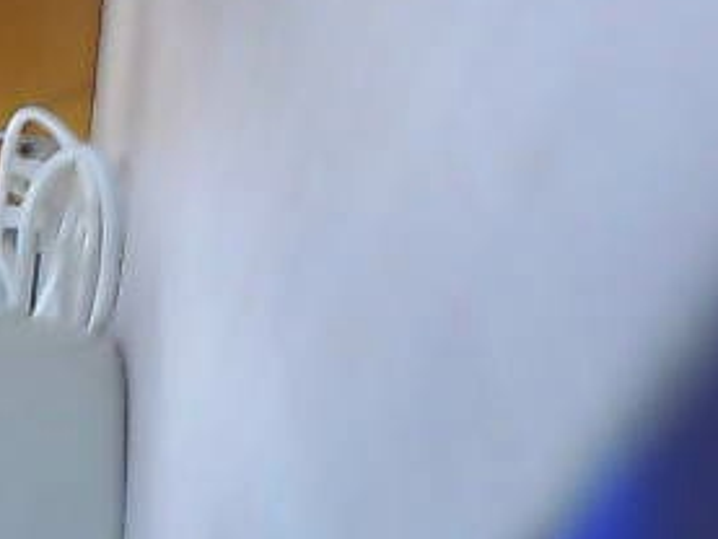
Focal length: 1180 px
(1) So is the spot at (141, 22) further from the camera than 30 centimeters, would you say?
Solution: No
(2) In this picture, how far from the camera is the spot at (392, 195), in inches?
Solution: About 2.9 inches
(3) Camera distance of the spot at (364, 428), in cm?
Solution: About 7.3 centimeters
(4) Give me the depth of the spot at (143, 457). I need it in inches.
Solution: About 6.9 inches
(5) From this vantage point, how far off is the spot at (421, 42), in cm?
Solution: About 7.2 centimeters
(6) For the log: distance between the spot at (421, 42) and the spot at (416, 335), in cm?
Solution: About 1.9 centimeters
